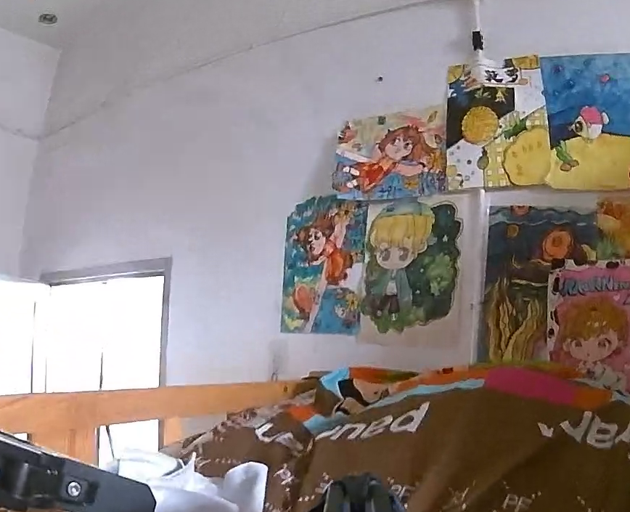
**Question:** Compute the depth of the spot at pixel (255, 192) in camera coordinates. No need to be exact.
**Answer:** It's 164 cm away.

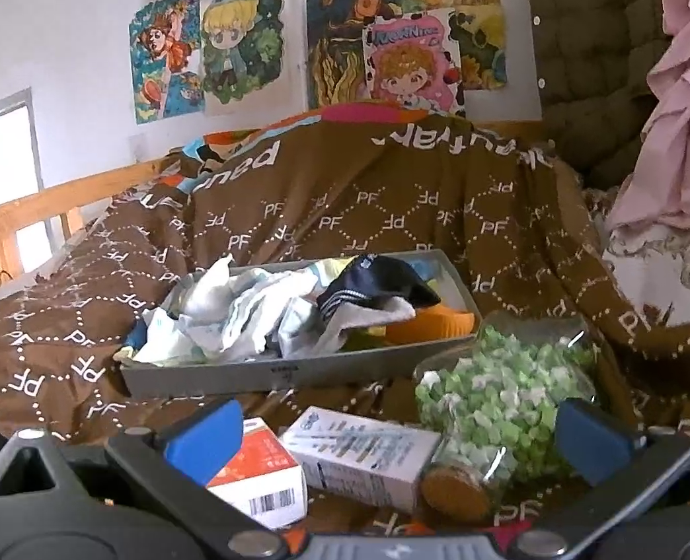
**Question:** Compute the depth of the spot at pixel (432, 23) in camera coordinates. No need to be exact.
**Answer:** It's 114 cm away.

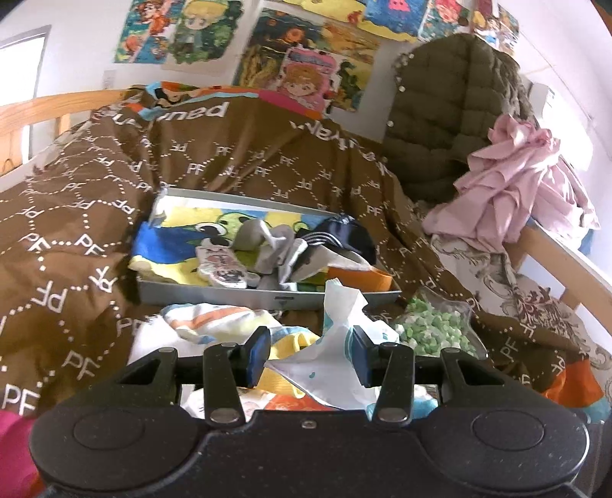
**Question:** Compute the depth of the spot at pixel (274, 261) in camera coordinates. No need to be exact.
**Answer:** It's 36 cm away.

